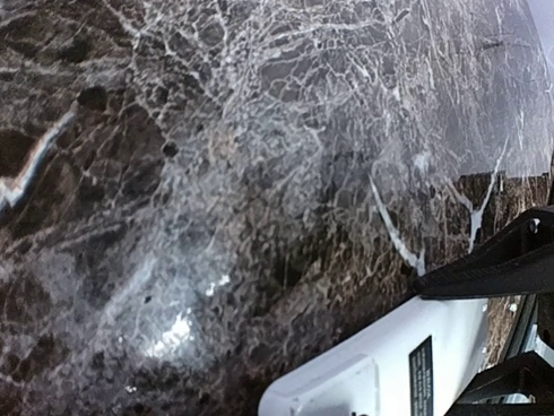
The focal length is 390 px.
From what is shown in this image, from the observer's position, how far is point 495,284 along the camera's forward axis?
0.392 feet

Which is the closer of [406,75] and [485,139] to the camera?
[406,75]

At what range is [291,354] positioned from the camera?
10.4 cm

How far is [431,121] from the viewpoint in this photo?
6.45 inches

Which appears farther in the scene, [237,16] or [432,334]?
[432,334]

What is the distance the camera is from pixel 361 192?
127mm

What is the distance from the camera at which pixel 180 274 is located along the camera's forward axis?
0.08m

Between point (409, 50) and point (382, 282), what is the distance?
0.10 metres

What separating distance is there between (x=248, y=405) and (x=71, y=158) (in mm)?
74

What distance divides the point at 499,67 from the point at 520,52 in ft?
0.35

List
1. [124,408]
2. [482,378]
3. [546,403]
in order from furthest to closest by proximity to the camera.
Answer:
[482,378] → [546,403] → [124,408]

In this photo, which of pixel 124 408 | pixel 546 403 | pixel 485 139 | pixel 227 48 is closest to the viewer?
pixel 124 408

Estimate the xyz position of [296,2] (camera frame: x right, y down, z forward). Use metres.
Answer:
(0.006, -0.065, 0.112)

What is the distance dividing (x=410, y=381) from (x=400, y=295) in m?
0.04

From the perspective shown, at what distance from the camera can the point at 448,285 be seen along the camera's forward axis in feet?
0.42

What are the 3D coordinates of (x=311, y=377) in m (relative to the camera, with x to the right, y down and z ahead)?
(0.008, 0.041, 0.089)

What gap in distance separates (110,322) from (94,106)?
4.5 centimetres

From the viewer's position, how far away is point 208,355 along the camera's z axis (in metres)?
0.09

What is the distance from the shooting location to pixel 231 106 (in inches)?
3.74

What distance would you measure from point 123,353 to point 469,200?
180mm

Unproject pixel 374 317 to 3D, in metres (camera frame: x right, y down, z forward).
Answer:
(0.034, 0.038, 0.129)

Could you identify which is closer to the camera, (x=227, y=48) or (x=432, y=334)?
(x=227, y=48)

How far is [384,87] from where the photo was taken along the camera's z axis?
0.459ft
